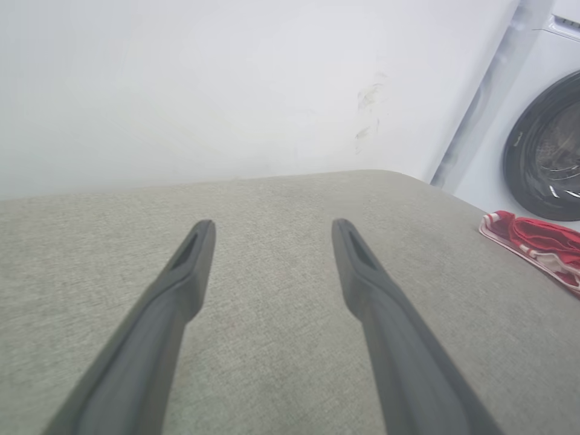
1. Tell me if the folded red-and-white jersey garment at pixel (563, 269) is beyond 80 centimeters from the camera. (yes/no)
no
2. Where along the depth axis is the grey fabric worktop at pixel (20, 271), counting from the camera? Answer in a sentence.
It's 18.1 centimeters away.
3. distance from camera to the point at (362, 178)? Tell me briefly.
Roughly 50.9 centimeters.
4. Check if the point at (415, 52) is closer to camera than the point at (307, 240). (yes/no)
no
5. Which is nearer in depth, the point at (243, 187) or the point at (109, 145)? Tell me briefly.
The point at (243, 187).
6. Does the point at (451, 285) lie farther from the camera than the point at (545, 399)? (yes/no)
yes
